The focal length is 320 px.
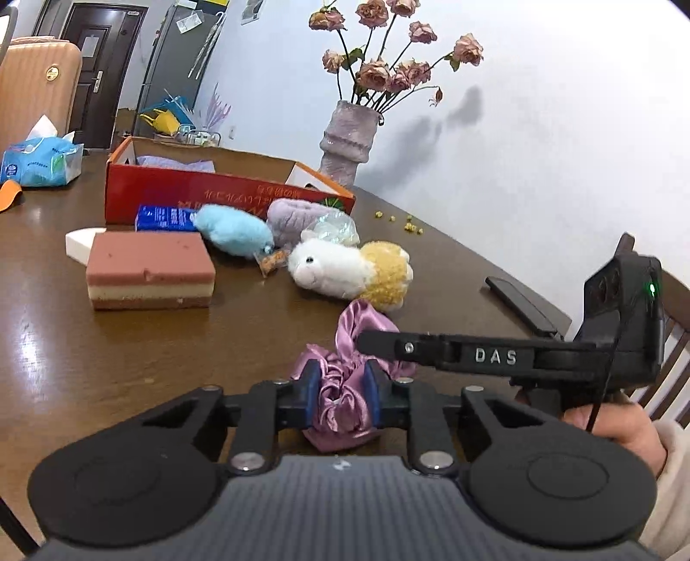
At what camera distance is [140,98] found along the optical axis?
2.070m

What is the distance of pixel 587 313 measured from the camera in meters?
0.188

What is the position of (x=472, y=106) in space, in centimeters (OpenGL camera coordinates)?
(34.2, 48.5, -71.4)

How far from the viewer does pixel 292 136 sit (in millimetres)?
1331

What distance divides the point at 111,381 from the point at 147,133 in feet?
10.007

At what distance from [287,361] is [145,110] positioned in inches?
119.54

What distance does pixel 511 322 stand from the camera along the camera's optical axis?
1.412 feet

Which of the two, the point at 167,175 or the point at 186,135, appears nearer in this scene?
the point at 167,175

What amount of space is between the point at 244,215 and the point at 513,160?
66.6 centimetres

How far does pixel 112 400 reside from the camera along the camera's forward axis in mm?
132

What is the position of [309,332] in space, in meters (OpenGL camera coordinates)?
(-0.027, -0.035, -0.252)

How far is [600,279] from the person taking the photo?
174 mm

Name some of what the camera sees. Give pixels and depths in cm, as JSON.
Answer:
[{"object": "brown bench", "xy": [129, 345], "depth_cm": 16.8}, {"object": "red cardboard box", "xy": [224, 196], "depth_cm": 33.8}, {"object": "blue fluffy toy", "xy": [234, 231], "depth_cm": 28.0}, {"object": "white-and-yellow plush sheep", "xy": [349, 274], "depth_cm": 28.6}, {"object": "layered sponge block", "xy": [149, 269], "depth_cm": 19.3}]

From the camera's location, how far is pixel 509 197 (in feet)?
2.252

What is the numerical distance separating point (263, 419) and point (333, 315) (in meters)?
0.209

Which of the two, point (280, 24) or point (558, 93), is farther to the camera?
point (280, 24)

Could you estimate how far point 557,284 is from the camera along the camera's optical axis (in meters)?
0.621

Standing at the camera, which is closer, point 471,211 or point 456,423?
point 456,423
